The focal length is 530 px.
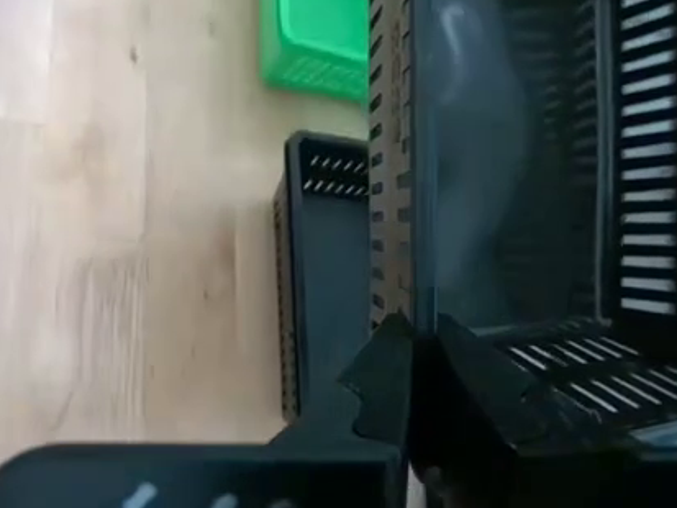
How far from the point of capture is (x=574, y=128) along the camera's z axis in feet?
0.590

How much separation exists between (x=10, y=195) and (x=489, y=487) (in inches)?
9.97

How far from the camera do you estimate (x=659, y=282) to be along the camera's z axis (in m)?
0.167

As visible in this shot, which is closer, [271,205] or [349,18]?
[271,205]

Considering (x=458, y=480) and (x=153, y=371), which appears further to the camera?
(x=153, y=371)

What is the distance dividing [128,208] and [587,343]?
0.716 ft

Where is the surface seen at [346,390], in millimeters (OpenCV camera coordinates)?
(1, 18, 71)

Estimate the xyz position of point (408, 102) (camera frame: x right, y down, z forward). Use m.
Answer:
(0.014, -0.029, 0.102)

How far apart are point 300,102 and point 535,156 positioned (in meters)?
0.194

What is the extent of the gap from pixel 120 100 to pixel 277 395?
17.6cm

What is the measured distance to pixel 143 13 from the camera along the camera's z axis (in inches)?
11.75

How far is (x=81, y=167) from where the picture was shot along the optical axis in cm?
26.5

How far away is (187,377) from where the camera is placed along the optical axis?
26.6 centimetres

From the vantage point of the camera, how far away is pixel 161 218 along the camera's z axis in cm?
27.8

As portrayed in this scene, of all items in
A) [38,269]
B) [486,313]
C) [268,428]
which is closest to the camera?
[486,313]

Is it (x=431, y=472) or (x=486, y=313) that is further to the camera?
(x=486, y=313)

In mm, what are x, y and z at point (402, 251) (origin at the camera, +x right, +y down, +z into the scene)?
(13, -1, 105)

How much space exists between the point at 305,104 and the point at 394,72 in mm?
236

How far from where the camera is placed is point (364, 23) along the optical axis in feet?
1.231

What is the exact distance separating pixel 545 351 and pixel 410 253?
3.23 inches

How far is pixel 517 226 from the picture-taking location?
172 mm

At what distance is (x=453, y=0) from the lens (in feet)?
0.540

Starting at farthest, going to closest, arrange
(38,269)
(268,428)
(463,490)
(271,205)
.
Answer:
(271,205)
(268,428)
(38,269)
(463,490)
